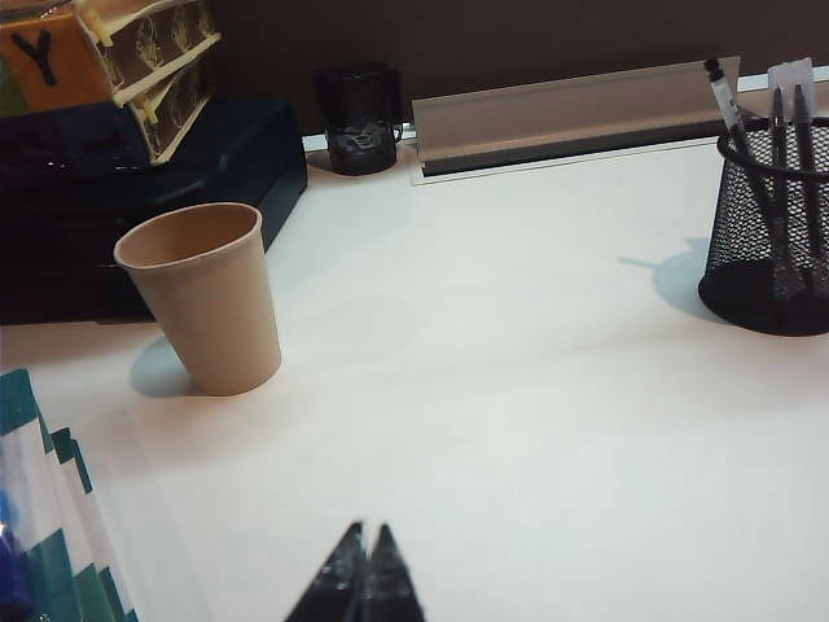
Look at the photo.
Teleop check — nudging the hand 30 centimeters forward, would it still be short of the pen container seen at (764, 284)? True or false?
False
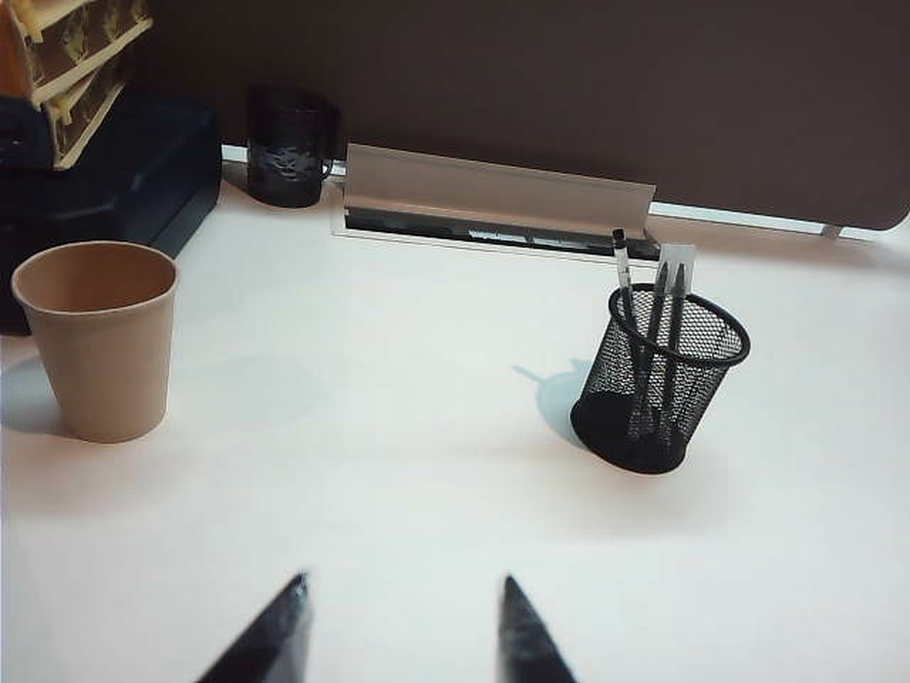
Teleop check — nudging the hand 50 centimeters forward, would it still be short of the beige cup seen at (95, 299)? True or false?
False
